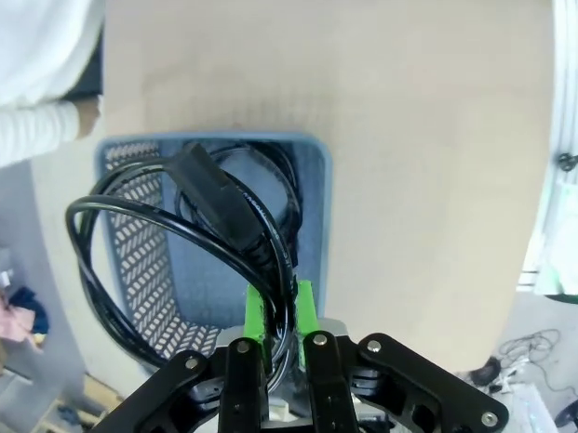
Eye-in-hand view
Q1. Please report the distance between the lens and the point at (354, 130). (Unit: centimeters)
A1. approximately 37.5 centimeters

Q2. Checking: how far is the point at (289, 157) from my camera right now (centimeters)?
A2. approximately 39.1 centimeters

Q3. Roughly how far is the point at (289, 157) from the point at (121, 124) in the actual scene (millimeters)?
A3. approximately 231 millimeters

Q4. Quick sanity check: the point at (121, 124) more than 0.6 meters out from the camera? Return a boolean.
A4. false

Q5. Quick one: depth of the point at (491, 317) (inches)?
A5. approximately 17.2 inches

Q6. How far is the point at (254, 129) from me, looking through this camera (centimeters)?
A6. approximately 38.8 centimeters

